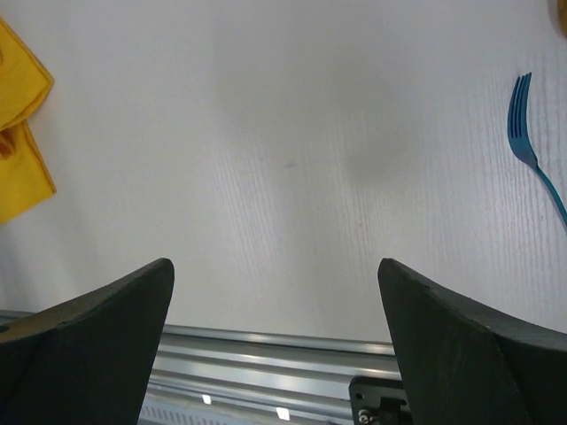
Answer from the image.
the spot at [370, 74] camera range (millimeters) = 261
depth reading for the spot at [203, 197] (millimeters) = 353
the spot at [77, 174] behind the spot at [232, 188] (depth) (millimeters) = 81
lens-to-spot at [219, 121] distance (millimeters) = 322
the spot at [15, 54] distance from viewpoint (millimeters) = 403
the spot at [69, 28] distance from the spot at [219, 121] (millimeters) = 204
